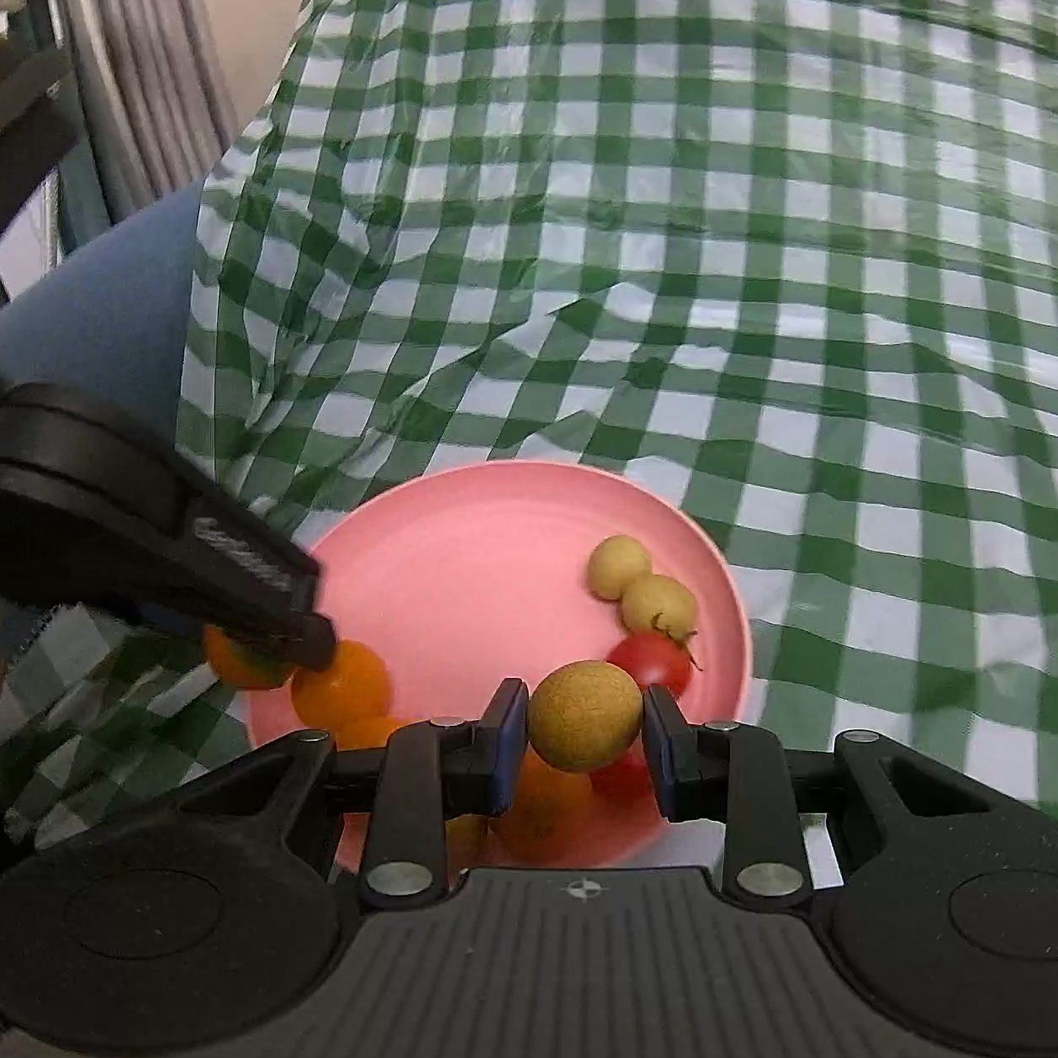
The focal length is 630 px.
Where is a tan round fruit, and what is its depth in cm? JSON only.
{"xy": [585, 708], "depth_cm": 12.9}
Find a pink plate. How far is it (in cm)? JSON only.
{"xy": [455, 572], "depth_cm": 27.4}
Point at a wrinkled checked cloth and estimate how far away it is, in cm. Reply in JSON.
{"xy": [898, 283], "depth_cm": 38.4}
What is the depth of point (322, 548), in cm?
26.6
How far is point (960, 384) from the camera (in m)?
0.33
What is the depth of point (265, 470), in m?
0.33
